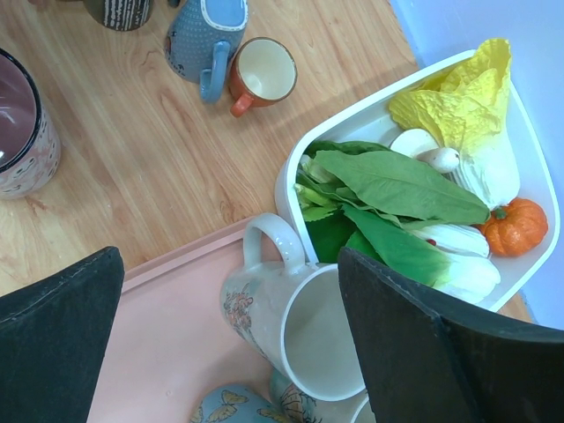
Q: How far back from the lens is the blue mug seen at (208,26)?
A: approx. 31.4 cm
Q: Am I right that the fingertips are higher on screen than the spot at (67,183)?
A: no
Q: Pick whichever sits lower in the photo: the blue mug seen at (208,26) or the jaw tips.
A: the jaw tips
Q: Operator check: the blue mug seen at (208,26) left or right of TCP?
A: left
